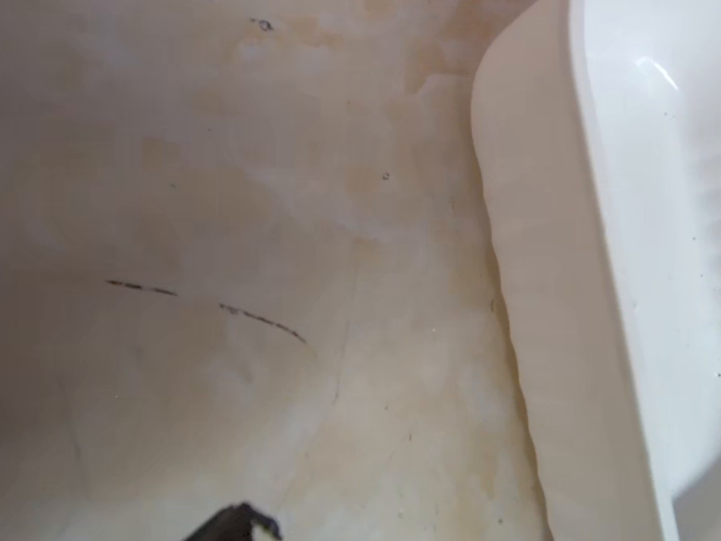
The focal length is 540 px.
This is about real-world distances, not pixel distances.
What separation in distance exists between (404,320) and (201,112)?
8.3 centimetres

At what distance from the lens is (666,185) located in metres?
0.23

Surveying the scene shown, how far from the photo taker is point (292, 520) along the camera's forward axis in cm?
16.2

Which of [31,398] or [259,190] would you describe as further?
[259,190]

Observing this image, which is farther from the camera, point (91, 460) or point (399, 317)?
point (399, 317)

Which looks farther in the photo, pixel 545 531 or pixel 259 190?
pixel 545 531

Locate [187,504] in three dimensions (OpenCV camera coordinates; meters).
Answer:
(-0.040, 0.054, 0.153)

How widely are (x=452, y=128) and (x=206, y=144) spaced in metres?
0.08

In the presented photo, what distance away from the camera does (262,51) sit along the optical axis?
0.558 feet

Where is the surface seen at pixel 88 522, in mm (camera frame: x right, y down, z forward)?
(-58, 52, 145)

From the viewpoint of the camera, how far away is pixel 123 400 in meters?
0.15

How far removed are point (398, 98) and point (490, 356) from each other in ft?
0.30

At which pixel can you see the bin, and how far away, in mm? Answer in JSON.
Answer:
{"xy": [529, 222], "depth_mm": 159}

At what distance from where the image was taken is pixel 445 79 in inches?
7.63

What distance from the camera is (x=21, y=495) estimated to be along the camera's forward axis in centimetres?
14.2

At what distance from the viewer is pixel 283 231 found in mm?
168

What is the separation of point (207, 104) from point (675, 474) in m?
0.23

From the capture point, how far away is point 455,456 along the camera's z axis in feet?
0.60
